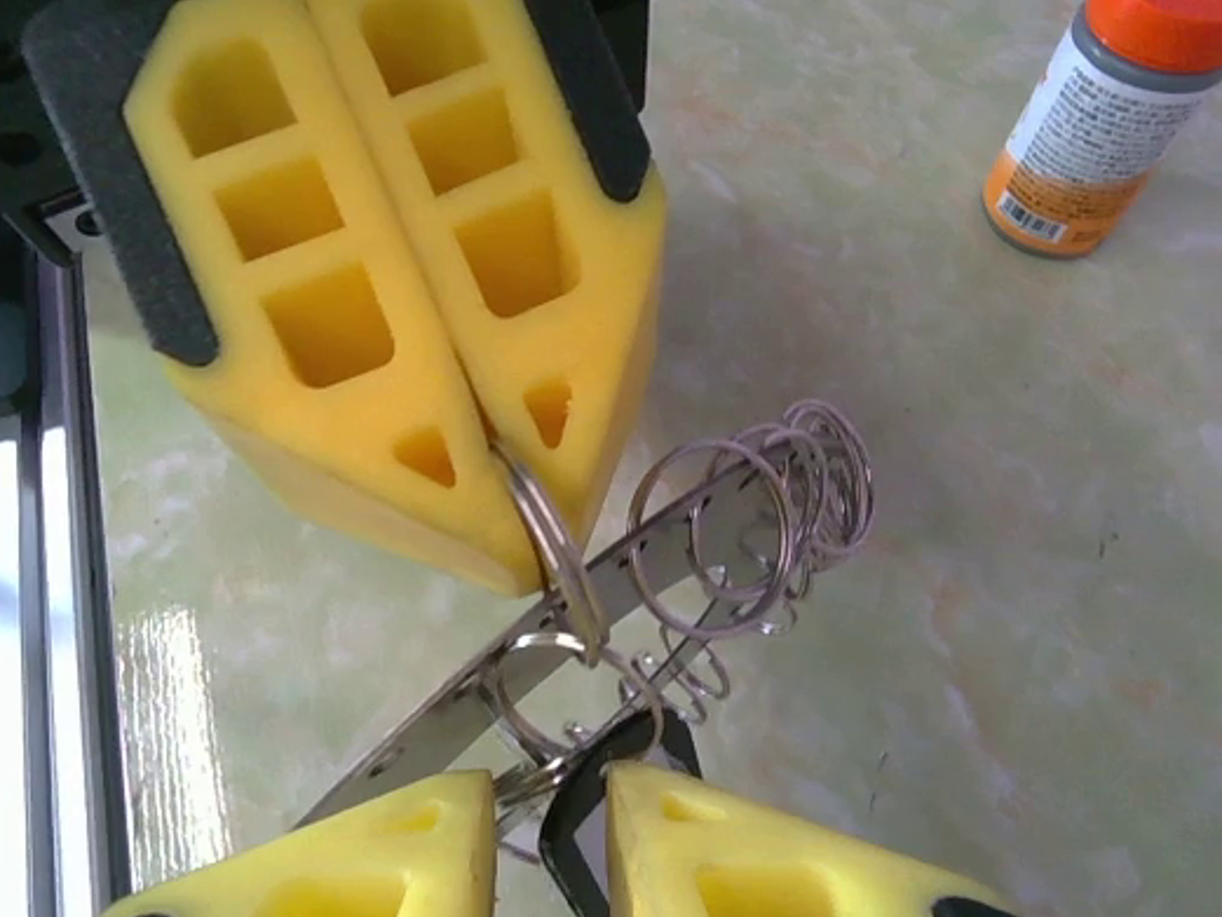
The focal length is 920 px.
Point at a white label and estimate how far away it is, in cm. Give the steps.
Position in the image: (1087, 127)
Edge pixels: (1038, 90), (1162, 151)
Size in the image = √((1162 - 1038)² + (151 - 90)²) = 138 px
True size ≈ 4.7 cm
Distance = focal length × true size / size in the image = 920 × 4.7 / 138 = 31.3 cm
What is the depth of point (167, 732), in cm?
29.0
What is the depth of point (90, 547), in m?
0.33
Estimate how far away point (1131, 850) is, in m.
0.27
